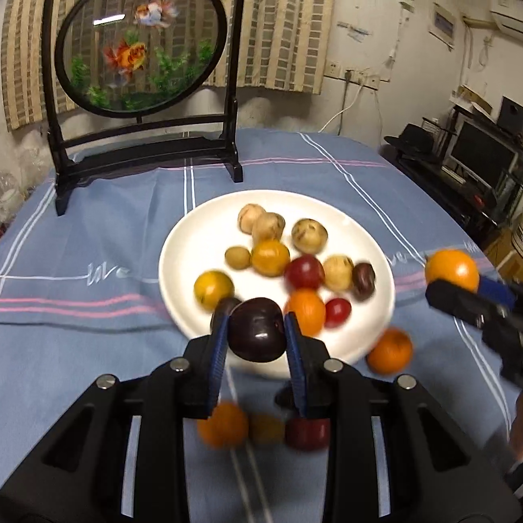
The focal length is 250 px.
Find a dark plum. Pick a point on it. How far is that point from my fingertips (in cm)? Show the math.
Where the fingertips would meet: at (254, 319), depth ≈ 13.1 cm
Dark plum: at (257, 329), depth ≈ 10.6 cm
Forward = object depth - fingertip depth = 10.6 - 13.1 = -2.5 cm
Right of the fingertips ≈ 0.1 cm
Down from the fingertips ≈ -0.2 cm
Distance = √(forward² + right² + down²) = √((-2.5)² + 0.1² + (-0.2)²) = 2.5 cm
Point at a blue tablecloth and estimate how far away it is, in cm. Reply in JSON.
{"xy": [74, 322], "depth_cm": 20.3}
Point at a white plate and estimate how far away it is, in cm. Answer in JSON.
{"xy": [191, 258], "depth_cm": 27.3}
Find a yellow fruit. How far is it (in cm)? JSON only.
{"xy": [267, 429], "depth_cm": 14.9}
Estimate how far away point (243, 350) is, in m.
0.106
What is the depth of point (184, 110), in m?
0.908
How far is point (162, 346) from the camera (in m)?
0.202
